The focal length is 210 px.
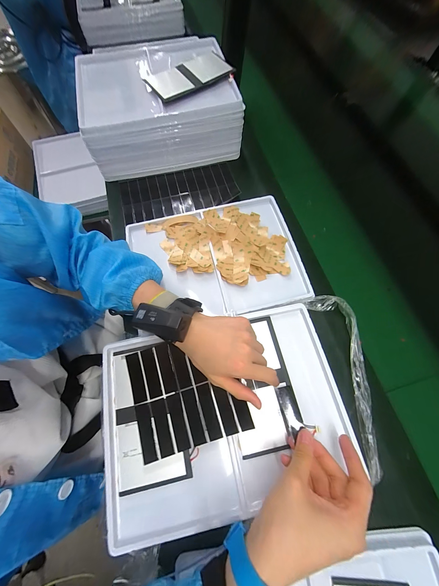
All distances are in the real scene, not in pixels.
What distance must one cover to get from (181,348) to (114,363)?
0.112m

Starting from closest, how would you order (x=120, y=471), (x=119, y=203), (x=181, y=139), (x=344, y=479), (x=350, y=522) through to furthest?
(x=350, y=522)
(x=344, y=479)
(x=120, y=471)
(x=181, y=139)
(x=119, y=203)

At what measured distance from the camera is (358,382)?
338mm

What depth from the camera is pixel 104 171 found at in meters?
0.478

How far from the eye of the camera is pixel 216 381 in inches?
10.77

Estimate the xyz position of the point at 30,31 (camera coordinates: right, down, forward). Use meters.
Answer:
(-0.706, -0.971, 0.781)

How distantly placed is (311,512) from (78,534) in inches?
44.94

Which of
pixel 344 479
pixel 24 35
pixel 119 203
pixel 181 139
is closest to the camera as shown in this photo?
pixel 344 479

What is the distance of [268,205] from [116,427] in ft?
1.567

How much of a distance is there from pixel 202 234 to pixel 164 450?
0.351 m

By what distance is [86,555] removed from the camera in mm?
770

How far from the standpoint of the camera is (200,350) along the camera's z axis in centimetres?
27.6

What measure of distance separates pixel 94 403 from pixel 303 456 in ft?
1.163

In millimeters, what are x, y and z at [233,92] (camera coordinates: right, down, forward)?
(27, -413, 442)

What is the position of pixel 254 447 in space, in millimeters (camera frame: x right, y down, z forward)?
(46, 204, 281)

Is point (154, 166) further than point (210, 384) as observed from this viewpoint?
Yes

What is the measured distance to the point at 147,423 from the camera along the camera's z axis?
28.6 centimetres

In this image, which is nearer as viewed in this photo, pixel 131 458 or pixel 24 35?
pixel 131 458

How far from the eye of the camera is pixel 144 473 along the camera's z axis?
26.6cm

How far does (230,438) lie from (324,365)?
0.548ft

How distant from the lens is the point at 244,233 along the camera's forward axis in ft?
1.424

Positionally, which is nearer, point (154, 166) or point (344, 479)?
point (344, 479)

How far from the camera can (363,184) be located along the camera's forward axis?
0.657 metres
